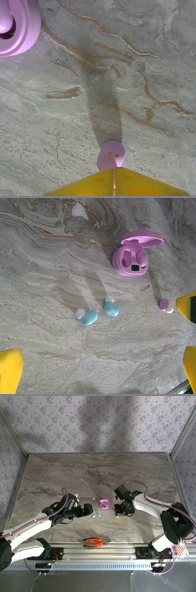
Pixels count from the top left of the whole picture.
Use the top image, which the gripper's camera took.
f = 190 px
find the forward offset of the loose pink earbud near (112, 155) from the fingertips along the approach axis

The loose pink earbud near (112, 155) is 1.9 cm ahead.

